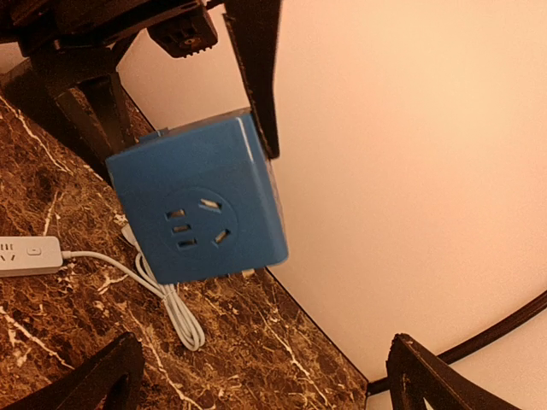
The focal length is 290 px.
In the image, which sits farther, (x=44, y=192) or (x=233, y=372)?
(x=233, y=372)

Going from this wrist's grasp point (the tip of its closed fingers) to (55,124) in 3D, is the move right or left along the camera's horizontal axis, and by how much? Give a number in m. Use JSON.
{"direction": "left", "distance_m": 0.074}

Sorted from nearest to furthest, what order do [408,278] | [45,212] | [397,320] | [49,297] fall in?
[49,297] < [45,212] < [408,278] < [397,320]

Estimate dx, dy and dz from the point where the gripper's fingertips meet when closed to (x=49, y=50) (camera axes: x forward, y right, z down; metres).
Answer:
(-0.026, -0.070, -0.102)

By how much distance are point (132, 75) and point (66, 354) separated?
0.68 meters

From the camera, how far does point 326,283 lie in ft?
2.20

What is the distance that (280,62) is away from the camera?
0.56 meters

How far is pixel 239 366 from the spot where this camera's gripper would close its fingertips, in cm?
41.5

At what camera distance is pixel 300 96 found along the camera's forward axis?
0.57 metres

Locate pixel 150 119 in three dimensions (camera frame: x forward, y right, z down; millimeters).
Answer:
(695, -295, -223)

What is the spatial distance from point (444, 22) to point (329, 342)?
0.78m

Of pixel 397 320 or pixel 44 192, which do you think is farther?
pixel 397 320

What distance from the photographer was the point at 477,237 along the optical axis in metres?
0.53

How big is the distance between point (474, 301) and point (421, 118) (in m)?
0.46

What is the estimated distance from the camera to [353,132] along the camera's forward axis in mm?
558

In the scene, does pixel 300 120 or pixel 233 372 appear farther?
pixel 300 120

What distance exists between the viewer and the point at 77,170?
0.43 meters

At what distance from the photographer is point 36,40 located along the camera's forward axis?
0.07m

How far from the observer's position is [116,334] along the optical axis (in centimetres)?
32.9

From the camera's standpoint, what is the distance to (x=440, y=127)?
1.628 feet

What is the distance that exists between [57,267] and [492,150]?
768 millimetres

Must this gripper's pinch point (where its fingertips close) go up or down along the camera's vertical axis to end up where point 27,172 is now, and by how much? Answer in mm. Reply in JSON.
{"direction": "up", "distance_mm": 103}

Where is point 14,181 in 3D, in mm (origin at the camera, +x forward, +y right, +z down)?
(320, -370, -35)

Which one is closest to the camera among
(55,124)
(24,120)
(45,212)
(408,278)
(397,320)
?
(55,124)

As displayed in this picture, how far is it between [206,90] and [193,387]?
593 millimetres

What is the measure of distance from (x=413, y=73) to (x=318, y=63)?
192 millimetres

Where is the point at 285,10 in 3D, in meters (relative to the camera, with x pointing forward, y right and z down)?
(0.521, 0.043, -0.408)
